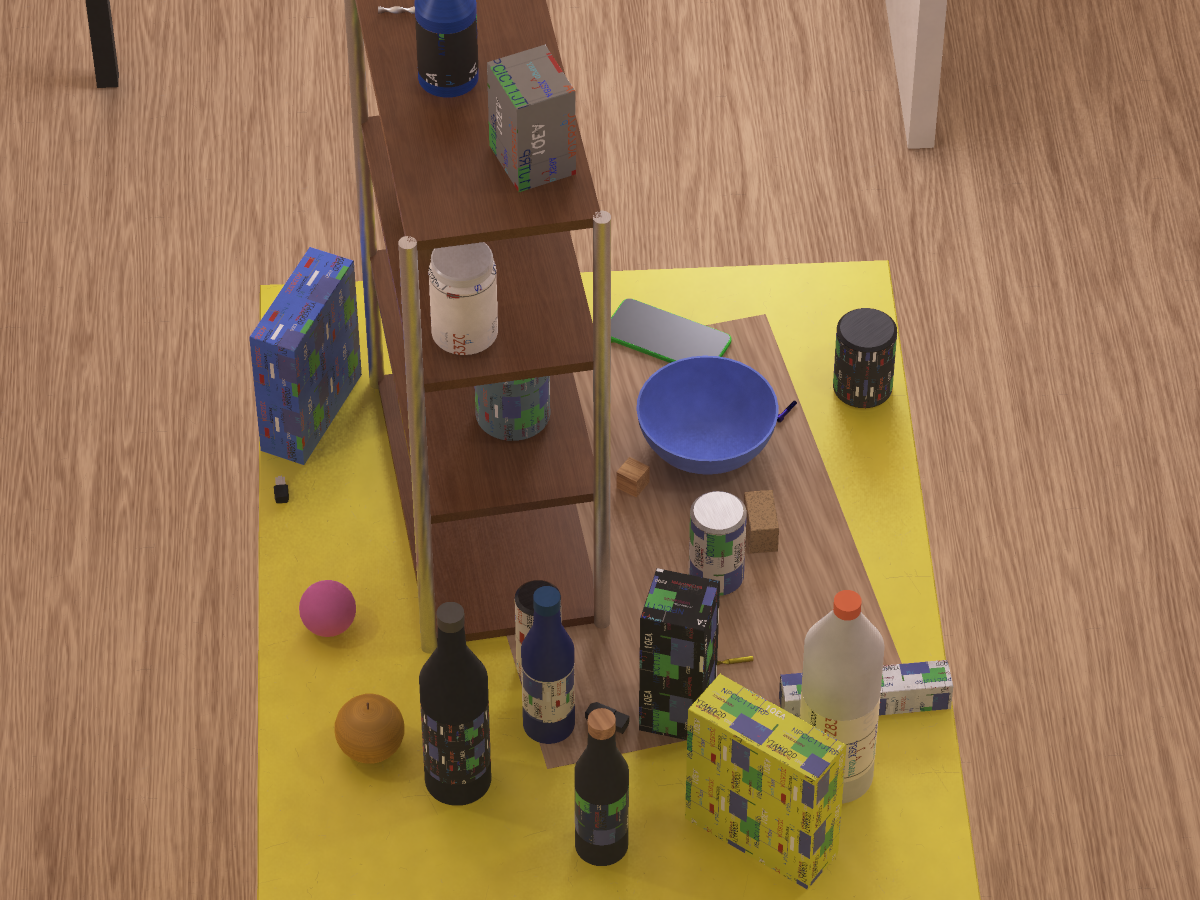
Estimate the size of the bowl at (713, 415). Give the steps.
Physical size ≈ 16.9 cm
Edge pixels: (637, 408), (776, 421)
Size in pixels = sqrt((776 - 637)^2 + (421 - 408)^2) = 140 px
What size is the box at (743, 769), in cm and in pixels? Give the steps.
Physical size ≈ 19.4 cm
Edge pixels: (687, 737), (839, 824)
Size in pixels = sqrt((839 - 687)^2 + (824 - 737)^2) = 175 px
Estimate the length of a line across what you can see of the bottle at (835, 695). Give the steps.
Physical size ≈ 8.7 cm
Edge pixels: (801, 693), (879, 699)
Size in pixels = sqrt((879 - 801)^2 + (699 - 693)^2) = 78 px
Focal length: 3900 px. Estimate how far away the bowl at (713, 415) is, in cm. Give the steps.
Distance = focal length * physical size / size in pixels = 3900 * 16.9 / 140 = 470.8 cm
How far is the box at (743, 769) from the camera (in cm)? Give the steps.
Distance = focal length * physical size / size in pixels = 3900 * 19.4 / 175 = 432.3 cm
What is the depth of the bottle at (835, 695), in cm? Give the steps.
Distance = focal length * physical size / size in pixels = 3900 * 8.7 / 78 = 435.0 cm
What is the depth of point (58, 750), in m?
5.218
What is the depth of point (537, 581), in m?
4.457
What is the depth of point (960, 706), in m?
5.267
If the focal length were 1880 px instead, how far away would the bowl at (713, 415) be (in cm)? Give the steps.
Distance = focal length * physical size / size in pixels = 1880 * 16.9 / 140 = 226.9 cm
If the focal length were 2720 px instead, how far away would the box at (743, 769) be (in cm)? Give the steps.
Distance = focal length * physical size / size in pixels = 2720 * 19.4 / 175 = 301.5 cm
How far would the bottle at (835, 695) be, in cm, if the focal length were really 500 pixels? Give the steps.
Distance = focal length * physical size / size in pixels = 500 * 8.7 / 78 = 55.8 cm
